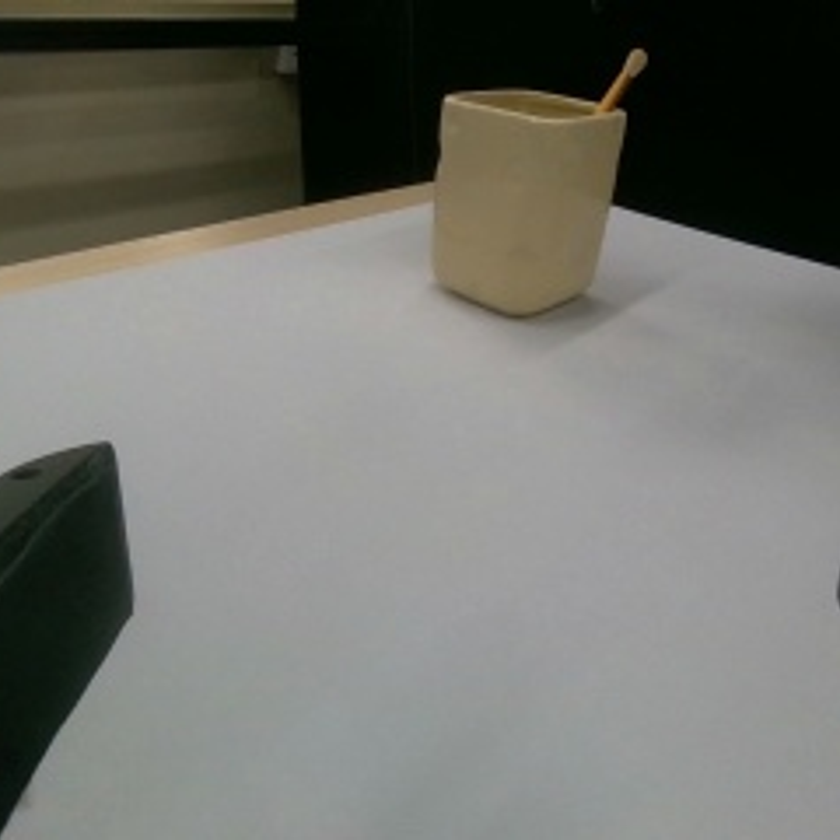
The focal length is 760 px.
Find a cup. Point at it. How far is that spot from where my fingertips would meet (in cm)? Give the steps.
Where the fingertips would meet: pixel (479, 464), depth ≈ 11.2 cm
Cup: pixel (530, 148), depth ≈ 38.3 cm
Forward = object depth - fingertip depth = 38.3 - 11.2 = 27.1 cm
Right of the fingertips ≈ 5.2 cm
Down from the fingertips ≈ -14.4 cm
Total distance = √(forward² + right² + down²) = √(27.1² + 5.2² + (-14.4)²) = 31.1 cm
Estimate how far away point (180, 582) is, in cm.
23.9
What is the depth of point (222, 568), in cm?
24.6
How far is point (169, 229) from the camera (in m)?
1.68
